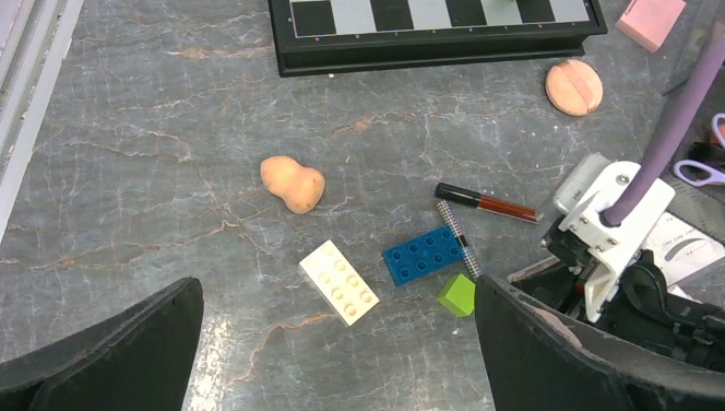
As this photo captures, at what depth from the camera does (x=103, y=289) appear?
35.4 centimetres

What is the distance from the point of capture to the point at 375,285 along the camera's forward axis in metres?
0.394

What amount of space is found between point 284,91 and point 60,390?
1.264ft

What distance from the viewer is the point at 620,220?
22.1 cm

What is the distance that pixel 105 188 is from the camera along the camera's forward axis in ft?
1.235

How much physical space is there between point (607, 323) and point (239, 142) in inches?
12.10

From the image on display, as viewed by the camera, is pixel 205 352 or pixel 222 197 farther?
pixel 222 197

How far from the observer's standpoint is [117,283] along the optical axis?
0.357 meters

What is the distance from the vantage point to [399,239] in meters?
0.409

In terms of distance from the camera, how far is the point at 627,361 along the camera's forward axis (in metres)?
0.082

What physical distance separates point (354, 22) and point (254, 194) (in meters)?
0.174

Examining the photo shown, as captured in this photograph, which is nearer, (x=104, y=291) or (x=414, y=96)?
(x=104, y=291)

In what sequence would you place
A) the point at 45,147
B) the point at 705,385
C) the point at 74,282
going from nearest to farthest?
1. the point at 705,385
2. the point at 74,282
3. the point at 45,147

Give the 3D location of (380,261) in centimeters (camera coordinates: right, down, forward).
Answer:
(1.5, 4.8, 40.1)

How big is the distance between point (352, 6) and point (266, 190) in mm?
181

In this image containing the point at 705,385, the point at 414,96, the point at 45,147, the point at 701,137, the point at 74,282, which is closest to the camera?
the point at 705,385

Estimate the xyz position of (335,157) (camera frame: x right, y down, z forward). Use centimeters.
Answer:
(-2.4, -4.2, 42.0)

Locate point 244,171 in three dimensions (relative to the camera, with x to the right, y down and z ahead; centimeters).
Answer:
(-10.2, -2.9, 40.2)

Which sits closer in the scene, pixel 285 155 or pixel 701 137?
pixel 285 155

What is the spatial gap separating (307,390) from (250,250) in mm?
120

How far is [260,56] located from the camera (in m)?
0.437

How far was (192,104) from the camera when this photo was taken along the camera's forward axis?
0.411m

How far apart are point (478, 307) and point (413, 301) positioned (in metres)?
0.256
